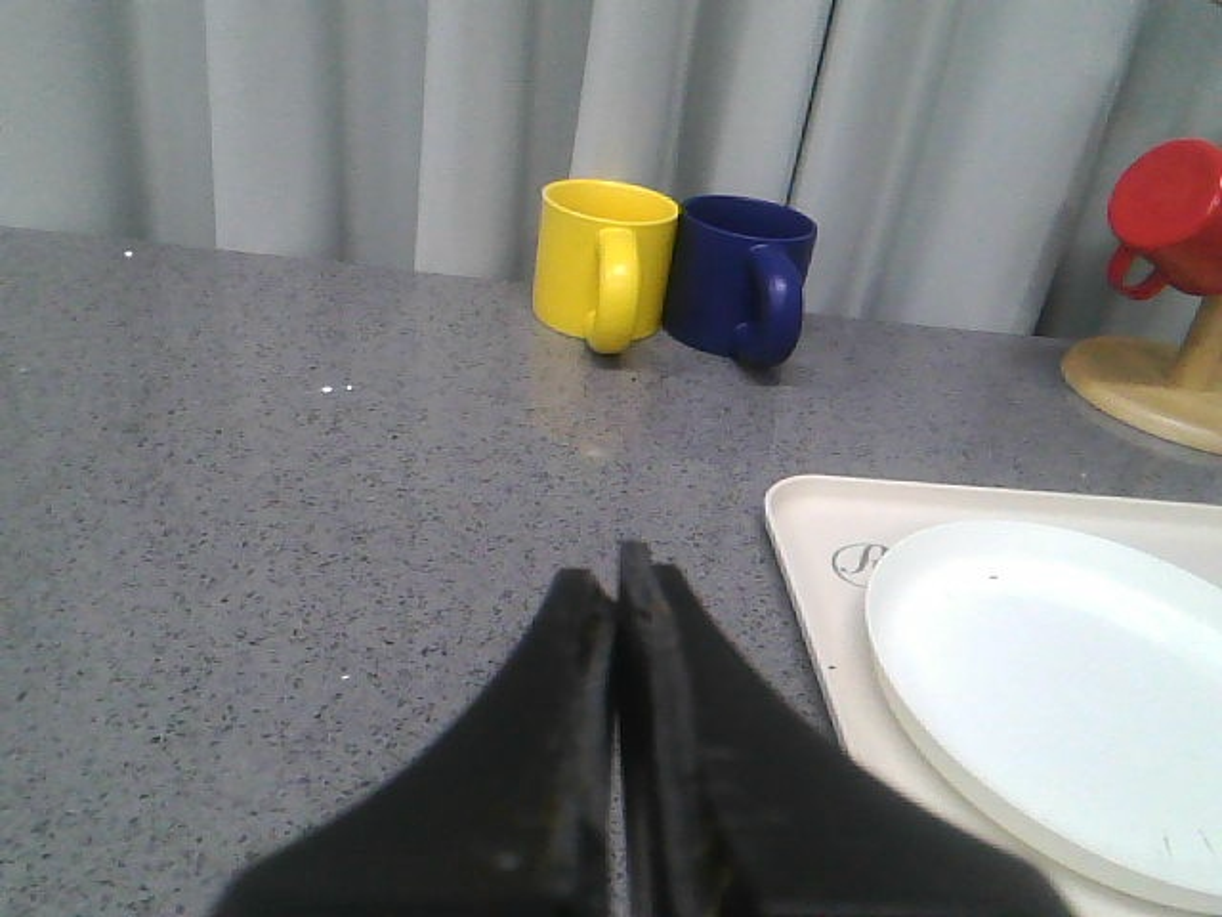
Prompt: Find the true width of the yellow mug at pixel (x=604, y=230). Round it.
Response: Around 0.08 m

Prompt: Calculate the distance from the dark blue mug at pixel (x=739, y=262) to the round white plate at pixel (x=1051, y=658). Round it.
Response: Around 0.29 m

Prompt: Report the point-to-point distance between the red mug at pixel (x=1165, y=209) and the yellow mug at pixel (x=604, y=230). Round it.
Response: Around 0.31 m

